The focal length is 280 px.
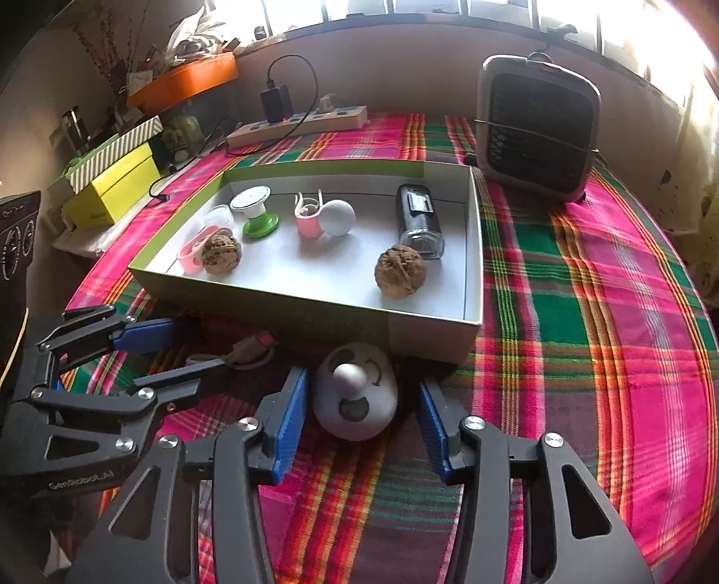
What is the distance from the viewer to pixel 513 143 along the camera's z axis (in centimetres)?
18.3

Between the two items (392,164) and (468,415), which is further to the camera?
(392,164)

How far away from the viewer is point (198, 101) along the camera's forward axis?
39.4 cm

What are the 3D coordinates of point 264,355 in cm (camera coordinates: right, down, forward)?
(-5.1, 3.0, 14.3)

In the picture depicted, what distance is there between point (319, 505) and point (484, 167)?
28.3cm

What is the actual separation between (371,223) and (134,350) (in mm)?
183

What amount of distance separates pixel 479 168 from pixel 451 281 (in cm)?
15.4

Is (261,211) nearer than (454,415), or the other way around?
(454,415)

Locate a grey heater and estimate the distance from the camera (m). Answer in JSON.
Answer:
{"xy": [537, 128], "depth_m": 0.160}

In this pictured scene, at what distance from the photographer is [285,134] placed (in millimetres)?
392

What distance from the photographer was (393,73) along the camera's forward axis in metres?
0.393

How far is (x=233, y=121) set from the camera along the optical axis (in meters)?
0.510

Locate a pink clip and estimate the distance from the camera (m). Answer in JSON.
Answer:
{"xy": [191, 261], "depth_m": 0.183}

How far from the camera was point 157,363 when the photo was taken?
0.147 m

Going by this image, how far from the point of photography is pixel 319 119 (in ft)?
1.207

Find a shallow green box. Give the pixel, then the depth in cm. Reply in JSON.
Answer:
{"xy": [432, 333], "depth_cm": 10.9}

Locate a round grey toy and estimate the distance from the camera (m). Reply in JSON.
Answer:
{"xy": [355, 398], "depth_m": 0.101}

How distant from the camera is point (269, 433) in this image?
7.4 cm

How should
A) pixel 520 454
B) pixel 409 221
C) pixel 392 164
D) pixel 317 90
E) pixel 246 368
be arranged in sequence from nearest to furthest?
pixel 520 454 < pixel 246 368 < pixel 409 221 < pixel 392 164 < pixel 317 90

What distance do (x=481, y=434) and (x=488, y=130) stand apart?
0.782 feet

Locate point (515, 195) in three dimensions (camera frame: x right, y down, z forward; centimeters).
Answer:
(14.6, -9.8, 21.3)

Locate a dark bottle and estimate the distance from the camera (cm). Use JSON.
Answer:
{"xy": [418, 220], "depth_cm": 16.3}

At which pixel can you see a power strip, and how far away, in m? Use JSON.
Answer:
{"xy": [297, 124], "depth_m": 0.378}
